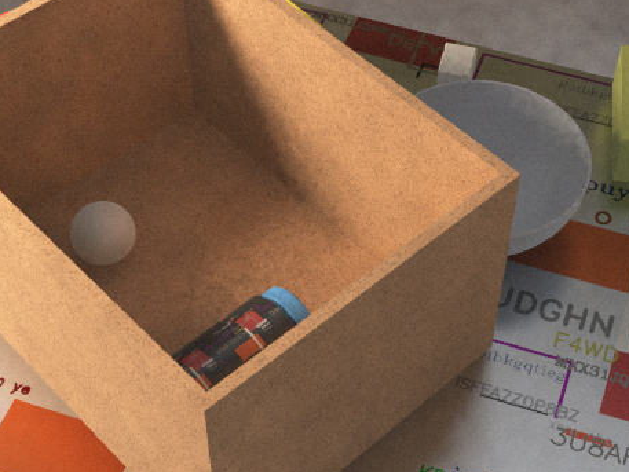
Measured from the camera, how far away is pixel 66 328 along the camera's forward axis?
1.018 meters

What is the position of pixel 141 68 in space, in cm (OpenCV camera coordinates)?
(-15.8, -15.4, 126.0)

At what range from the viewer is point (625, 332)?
1185 millimetres

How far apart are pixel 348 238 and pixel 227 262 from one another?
11.2 cm

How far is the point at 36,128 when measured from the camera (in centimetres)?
121.1

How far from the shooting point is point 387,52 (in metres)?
1.410

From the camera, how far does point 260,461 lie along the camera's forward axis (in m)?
0.984

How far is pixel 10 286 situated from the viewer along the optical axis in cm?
107.7

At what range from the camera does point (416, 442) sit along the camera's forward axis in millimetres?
1117

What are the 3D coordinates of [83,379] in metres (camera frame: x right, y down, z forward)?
(-0.176, 0.109, 1.060)

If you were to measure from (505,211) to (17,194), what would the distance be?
1.525ft

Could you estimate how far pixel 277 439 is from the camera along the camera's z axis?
98.1 centimetres

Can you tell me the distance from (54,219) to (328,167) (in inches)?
10.22

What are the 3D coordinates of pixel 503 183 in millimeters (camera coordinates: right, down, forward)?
(138, -38, 1001)

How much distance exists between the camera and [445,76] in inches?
53.34
